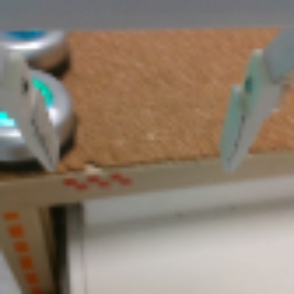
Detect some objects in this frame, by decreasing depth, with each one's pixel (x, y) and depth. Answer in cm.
round silver metal device: [43, 50], 27.0 cm
round silver metal device: [12, 148], 22.2 cm

